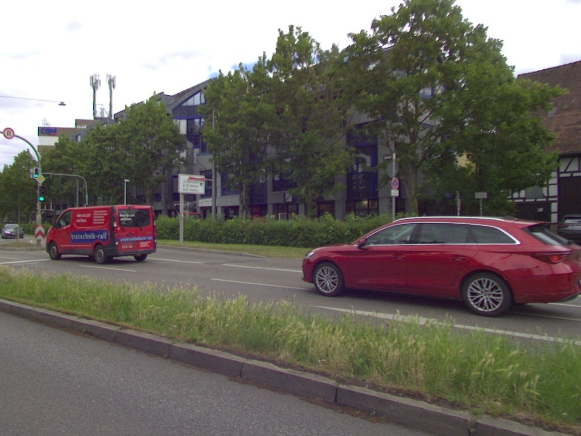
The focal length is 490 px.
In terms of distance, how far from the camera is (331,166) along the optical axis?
104ft

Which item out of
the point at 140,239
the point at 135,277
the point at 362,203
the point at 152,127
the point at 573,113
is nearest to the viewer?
the point at 135,277

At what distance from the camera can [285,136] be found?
34.5 metres

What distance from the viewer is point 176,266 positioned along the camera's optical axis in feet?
54.7

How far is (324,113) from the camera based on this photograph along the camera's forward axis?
31.5 metres

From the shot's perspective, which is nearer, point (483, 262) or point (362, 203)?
point (483, 262)

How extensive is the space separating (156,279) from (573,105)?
4007 cm

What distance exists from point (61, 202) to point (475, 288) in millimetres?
71483

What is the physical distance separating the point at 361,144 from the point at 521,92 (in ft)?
43.8

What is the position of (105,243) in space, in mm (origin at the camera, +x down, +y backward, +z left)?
(798, -15222, 6021)

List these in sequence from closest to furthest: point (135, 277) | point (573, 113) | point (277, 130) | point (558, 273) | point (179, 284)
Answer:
point (558, 273)
point (179, 284)
point (135, 277)
point (277, 130)
point (573, 113)

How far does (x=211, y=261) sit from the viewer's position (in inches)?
732

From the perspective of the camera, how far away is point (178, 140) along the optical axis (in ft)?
161

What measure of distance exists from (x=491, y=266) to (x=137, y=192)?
5744cm

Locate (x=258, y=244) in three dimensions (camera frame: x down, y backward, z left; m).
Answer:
(1.41, -26.87, 1.78)

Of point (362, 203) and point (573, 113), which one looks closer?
point (362, 203)

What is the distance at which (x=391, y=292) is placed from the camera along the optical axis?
8657mm

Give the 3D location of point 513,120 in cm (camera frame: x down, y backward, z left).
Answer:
(-429, -2393, -988)

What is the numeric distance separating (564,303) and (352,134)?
78.6 ft

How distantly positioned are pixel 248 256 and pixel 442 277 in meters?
12.7

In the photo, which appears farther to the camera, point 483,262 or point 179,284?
point 179,284

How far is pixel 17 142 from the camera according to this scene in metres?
23.3

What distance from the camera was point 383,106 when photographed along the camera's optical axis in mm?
25860
